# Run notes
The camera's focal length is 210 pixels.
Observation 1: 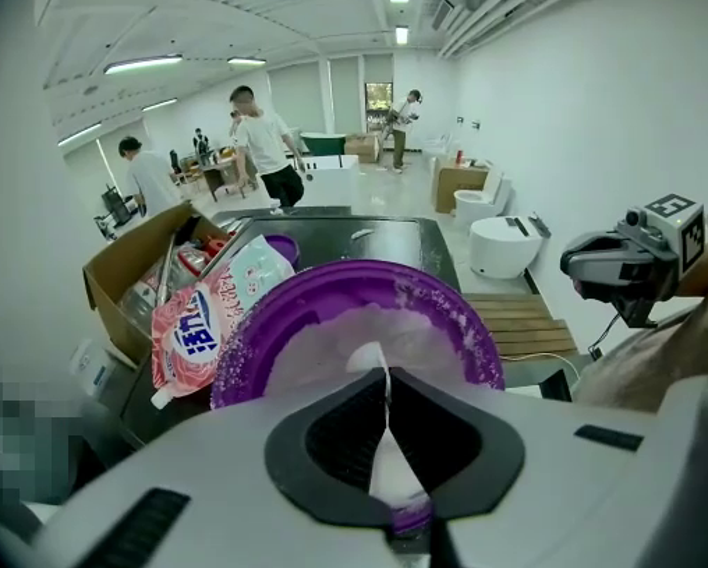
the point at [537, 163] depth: 1.27 meters
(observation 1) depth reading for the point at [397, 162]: 3.73 meters
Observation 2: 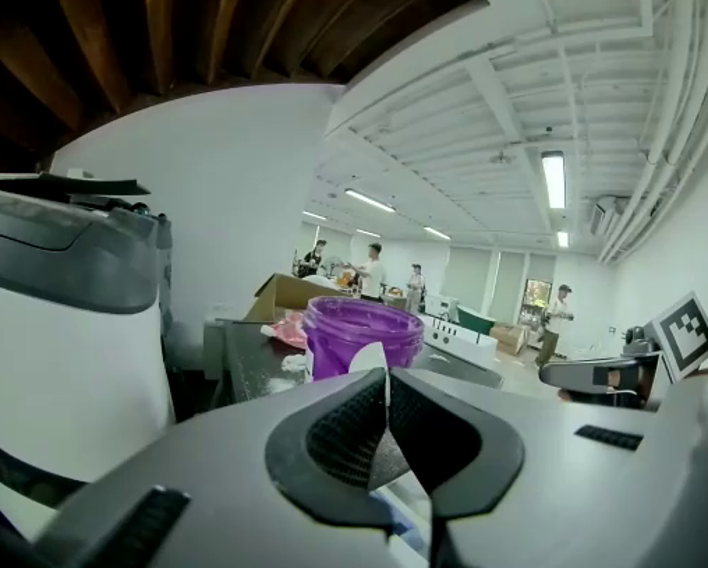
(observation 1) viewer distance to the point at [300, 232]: 0.50 meters
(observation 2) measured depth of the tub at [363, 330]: 0.22 meters
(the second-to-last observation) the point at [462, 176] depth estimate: 2.13 meters
